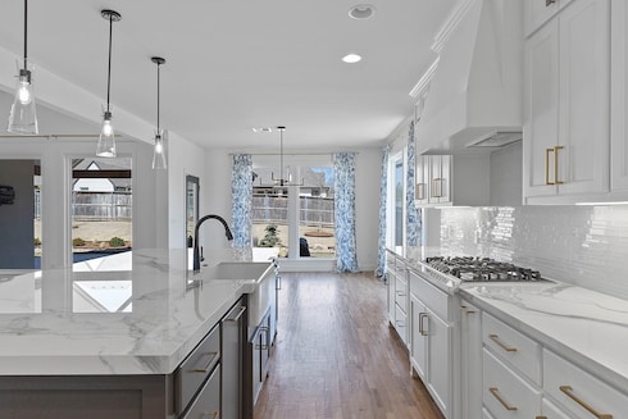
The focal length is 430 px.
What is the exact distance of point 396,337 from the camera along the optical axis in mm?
4318

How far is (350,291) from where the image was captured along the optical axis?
22.5 feet

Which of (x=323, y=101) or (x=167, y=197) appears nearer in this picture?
(x=323, y=101)

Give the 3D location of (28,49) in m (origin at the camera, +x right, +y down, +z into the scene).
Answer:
(-2.39, -1.34, 3.61)

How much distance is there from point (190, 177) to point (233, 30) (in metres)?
5.39

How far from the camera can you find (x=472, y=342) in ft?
7.04

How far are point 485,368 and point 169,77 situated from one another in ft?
12.8

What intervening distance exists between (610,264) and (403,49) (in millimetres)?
2323

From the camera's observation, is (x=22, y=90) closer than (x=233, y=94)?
Yes

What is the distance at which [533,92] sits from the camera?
7.26 feet

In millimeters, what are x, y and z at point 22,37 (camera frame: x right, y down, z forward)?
(-2336, -1371, 3453)

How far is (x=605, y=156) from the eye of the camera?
64.5 inches

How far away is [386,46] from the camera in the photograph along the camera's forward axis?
355 centimetres

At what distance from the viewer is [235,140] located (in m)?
8.25

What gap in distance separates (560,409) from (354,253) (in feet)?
24.9

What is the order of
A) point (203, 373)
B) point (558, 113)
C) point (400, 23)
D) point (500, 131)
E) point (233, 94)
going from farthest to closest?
point (233, 94)
point (400, 23)
point (500, 131)
point (558, 113)
point (203, 373)

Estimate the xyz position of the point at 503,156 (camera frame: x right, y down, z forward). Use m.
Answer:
(1.40, -0.38, 3.22)

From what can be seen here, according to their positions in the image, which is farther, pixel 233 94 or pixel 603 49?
pixel 233 94

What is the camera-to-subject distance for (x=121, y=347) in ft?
3.59

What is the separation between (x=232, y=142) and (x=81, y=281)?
21.7 feet

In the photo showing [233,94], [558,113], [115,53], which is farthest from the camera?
[233,94]

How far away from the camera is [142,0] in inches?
110

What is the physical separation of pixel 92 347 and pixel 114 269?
5.67 ft
